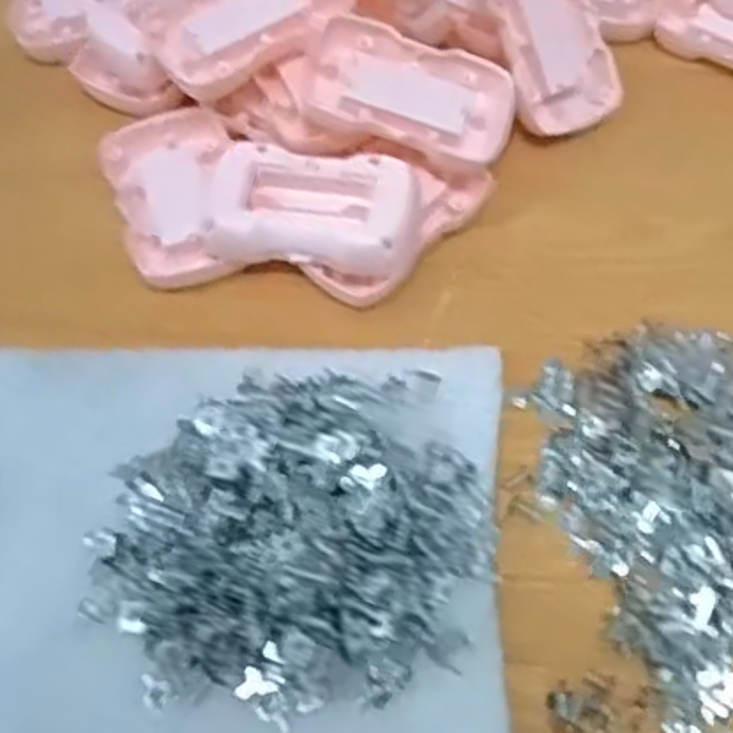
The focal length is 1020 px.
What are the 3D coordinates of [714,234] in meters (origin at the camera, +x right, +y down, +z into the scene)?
(0.153, -0.058, 0.437)

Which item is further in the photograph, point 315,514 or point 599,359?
point 599,359

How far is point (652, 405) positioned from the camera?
378 mm

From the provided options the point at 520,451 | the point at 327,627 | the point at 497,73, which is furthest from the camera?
the point at 497,73

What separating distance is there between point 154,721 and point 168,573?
46 mm

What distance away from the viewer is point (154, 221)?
17.42 inches

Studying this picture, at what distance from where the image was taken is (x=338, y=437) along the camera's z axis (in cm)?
36.9

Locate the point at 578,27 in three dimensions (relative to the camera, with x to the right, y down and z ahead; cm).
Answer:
(9.9, -15.8, 46.1)

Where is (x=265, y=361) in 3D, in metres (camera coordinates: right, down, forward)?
(-0.039, -0.002, 0.403)

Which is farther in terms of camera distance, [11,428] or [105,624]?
[11,428]

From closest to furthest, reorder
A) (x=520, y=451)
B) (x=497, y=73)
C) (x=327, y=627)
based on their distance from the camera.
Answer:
(x=327, y=627) → (x=520, y=451) → (x=497, y=73)

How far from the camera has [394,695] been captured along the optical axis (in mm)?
332

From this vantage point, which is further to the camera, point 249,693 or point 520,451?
point 520,451

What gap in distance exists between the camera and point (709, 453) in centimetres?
35.6

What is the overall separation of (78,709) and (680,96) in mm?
365

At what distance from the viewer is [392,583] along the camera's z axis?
1.109ft

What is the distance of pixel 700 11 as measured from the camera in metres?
0.484

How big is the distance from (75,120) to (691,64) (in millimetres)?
302

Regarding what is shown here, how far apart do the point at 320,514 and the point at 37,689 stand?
108mm

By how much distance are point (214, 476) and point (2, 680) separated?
9.4cm

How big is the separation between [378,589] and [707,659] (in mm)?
112

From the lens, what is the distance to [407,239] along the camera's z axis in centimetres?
40.8

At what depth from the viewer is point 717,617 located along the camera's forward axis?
1.111 feet
